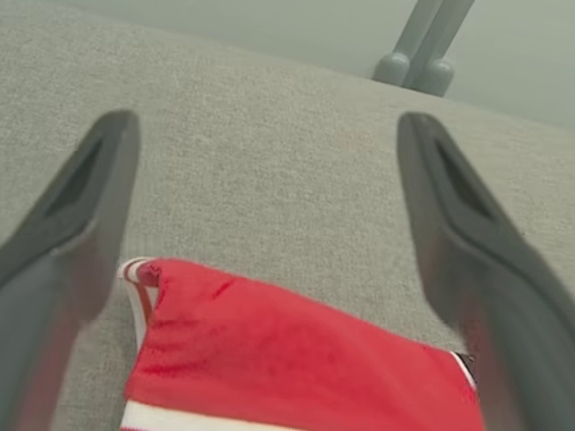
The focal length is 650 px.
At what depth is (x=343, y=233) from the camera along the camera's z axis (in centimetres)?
33.7

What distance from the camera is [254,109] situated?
38.7 cm

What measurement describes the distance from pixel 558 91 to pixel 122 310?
2.183 feet

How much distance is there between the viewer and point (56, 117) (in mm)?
325

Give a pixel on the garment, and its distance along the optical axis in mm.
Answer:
[274, 384], 247 mm

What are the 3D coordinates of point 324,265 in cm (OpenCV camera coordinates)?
(1.7, 2.3, 31.7)

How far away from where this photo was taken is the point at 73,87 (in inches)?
13.65

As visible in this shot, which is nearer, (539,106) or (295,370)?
(295,370)

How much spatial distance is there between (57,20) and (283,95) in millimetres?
156

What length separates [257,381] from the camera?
0.25m

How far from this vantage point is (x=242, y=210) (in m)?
0.32

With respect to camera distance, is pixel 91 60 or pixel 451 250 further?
pixel 91 60

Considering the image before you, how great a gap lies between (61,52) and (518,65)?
0.55 m

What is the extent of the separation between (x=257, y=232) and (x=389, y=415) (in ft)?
0.34

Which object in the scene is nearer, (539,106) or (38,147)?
(38,147)

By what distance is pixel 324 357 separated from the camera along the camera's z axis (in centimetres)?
25.4

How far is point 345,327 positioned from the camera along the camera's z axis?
0.27 meters

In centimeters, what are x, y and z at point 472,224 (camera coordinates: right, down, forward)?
(2.5, 0.1, 8.9)
